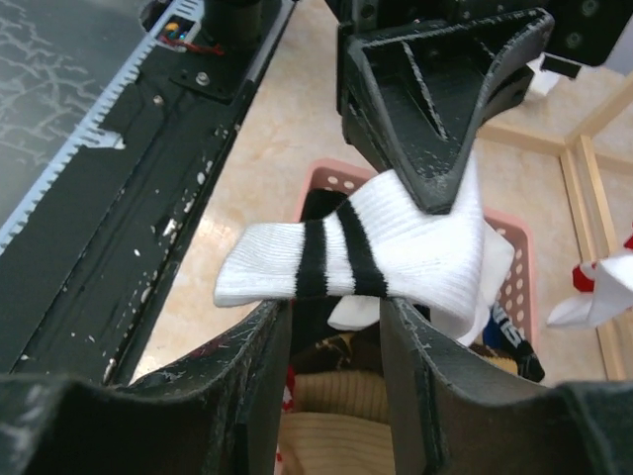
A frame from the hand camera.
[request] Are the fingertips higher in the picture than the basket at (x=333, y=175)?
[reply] no
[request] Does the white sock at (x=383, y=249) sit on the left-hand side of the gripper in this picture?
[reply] no
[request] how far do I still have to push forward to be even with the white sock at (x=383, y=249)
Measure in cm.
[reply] 1.9 cm
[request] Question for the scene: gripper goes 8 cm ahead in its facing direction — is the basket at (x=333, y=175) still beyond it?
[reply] yes
